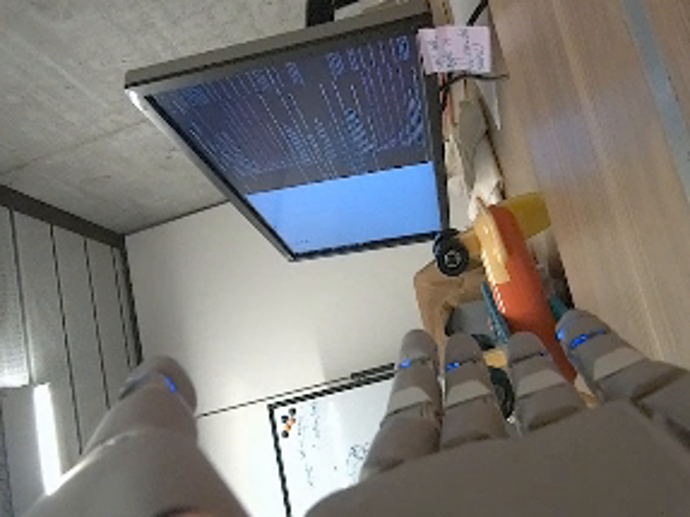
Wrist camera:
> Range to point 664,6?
About 23.2cm
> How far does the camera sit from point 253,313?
About 246.7cm
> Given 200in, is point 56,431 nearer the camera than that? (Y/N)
Y
